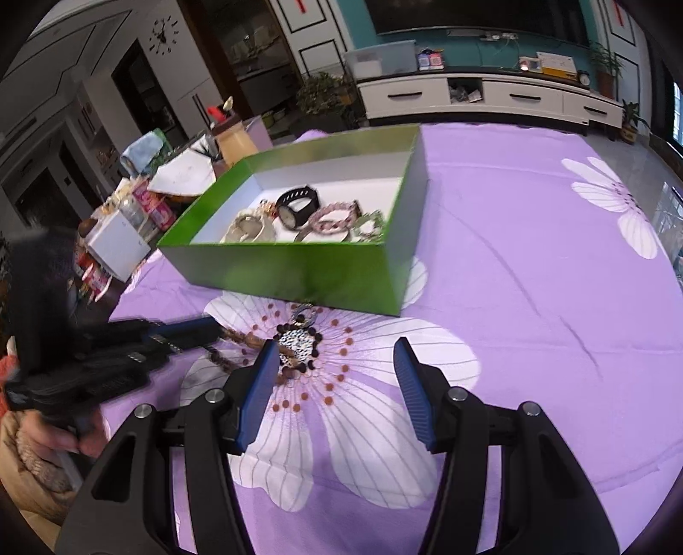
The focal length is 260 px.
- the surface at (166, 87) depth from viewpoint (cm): 192.9
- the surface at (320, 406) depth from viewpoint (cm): 16.5
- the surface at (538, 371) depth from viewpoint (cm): 12.8
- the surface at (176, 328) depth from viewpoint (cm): 15.5
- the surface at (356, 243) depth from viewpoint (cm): 14.6
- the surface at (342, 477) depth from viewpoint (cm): 12.8
